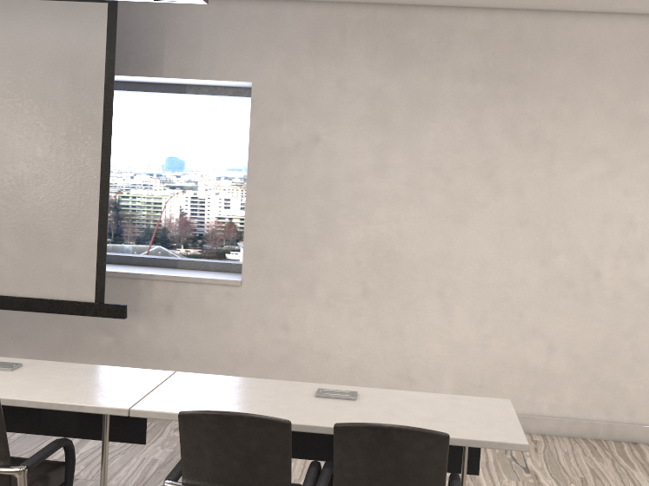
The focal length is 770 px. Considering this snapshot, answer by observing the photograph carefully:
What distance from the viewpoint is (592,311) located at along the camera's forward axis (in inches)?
208

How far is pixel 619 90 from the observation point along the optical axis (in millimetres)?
5147

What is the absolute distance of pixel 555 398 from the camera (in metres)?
5.38

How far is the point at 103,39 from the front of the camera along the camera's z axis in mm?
4902

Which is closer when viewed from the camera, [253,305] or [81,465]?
[81,465]

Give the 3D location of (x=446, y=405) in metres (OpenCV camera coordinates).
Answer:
(0.51, 0.68, 3.26)

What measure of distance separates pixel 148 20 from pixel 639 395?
435 cm

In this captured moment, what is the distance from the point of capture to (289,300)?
18.2 feet

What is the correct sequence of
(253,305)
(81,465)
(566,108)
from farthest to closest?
(253,305) → (566,108) → (81,465)

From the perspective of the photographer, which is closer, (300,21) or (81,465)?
(81,465)

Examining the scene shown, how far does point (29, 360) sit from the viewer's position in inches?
143

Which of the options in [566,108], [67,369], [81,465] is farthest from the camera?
[566,108]

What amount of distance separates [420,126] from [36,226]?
2654 mm

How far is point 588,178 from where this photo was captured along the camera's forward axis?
17.1 ft

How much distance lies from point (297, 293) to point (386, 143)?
1241 millimetres

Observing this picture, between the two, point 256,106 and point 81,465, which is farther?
point 256,106

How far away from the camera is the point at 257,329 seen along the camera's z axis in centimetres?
559

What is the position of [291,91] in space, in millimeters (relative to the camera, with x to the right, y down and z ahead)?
(-233, -1073, 5421)

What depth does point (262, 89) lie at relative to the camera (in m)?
5.44

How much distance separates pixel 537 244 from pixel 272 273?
1876 mm

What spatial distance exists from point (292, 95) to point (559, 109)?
185cm

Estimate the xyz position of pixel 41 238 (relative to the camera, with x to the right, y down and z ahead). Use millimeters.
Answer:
(-1836, -33, 5064)

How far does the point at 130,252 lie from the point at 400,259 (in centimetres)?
216
